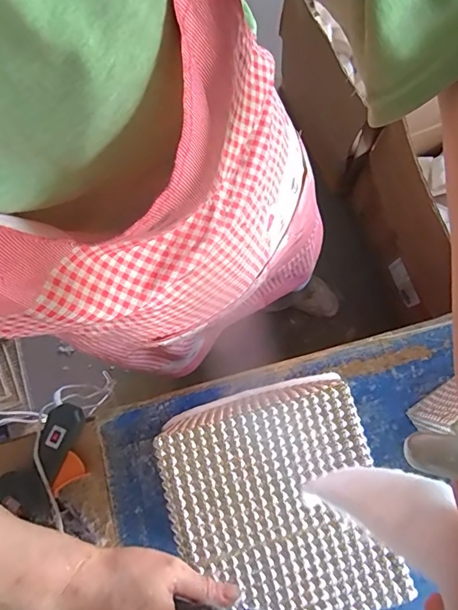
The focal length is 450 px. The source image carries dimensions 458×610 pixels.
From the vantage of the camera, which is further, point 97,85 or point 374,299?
point 374,299

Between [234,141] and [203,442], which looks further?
[203,442]

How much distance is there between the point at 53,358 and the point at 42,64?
1.402m

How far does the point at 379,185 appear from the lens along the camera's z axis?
3.670 feet

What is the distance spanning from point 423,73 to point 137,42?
13.1 cm

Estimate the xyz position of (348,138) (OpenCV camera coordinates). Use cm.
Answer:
(29.0, -40.4, 105.1)

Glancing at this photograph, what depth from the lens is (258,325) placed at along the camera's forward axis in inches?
53.22

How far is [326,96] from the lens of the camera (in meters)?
1.026

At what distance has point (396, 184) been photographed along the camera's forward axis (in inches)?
39.30

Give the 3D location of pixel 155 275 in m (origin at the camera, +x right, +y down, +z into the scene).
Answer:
(-0.054, -0.023, 0.335)

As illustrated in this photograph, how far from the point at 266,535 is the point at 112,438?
308 millimetres

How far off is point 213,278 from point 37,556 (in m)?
0.250

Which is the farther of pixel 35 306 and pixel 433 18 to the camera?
pixel 35 306

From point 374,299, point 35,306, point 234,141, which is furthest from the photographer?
point 374,299

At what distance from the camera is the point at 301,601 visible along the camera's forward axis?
0.435 metres

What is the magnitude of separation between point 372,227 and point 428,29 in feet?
3.659

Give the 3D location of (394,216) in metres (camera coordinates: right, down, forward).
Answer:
(0.405, -0.217, 1.064)

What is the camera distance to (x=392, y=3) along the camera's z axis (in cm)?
18.2

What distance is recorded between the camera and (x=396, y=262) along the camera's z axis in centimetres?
117.6

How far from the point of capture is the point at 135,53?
18.4 centimetres

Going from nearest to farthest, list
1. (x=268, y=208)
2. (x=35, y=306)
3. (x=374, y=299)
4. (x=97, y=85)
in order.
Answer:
(x=97, y=85) → (x=35, y=306) → (x=268, y=208) → (x=374, y=299)

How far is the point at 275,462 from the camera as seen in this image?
45.0cm

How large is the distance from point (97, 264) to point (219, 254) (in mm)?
109
